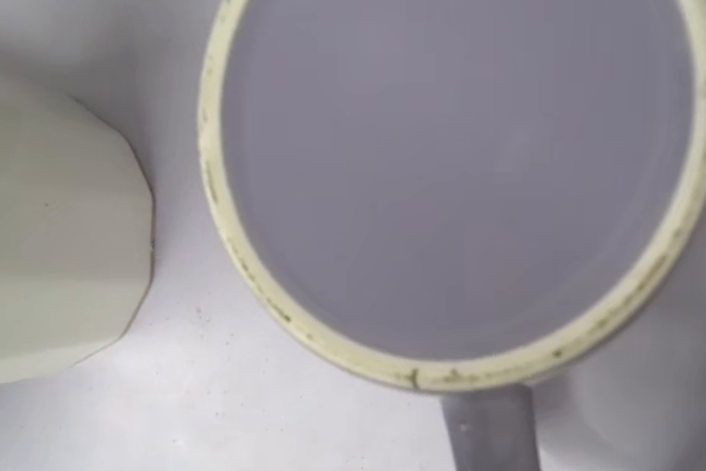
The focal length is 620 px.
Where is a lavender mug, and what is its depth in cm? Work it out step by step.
Pixel: (460, 110)
Edges: (207, 47), (673, 261)
Apparent size = √((673 - 207)² + (261 - 47)²) = 513 px
Actual size ≈ 7.3 cm
Depth = focal length × actual size / apparent size = 620 × 7.3 / 513 = 8.8 cm
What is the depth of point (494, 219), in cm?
8.8
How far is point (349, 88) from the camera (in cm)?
9.2
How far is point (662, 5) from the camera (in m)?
0.08
